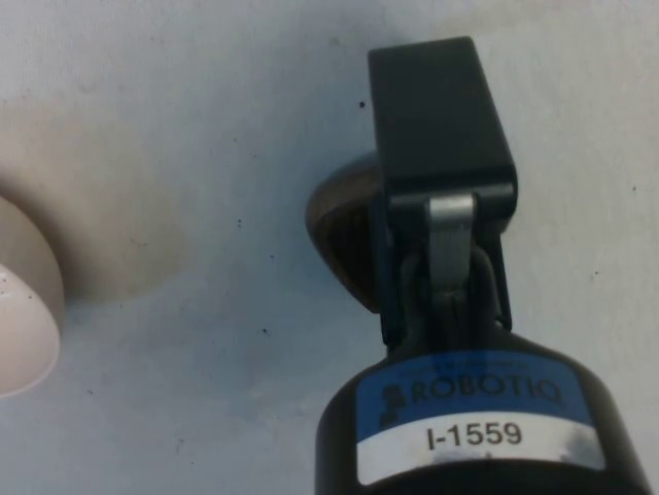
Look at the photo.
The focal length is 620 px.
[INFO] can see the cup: Y
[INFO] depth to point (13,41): 0.231 metres
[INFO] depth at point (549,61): 0.237 metres
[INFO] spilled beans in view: N
